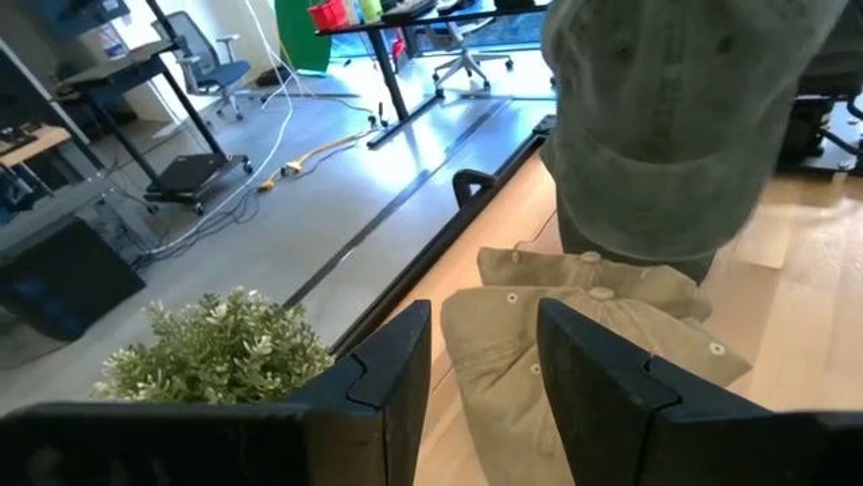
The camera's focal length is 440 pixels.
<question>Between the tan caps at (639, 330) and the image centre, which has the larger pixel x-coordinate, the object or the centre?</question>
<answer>The object</answer>
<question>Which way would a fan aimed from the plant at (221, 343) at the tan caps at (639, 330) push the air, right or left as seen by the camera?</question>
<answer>Right</answer>
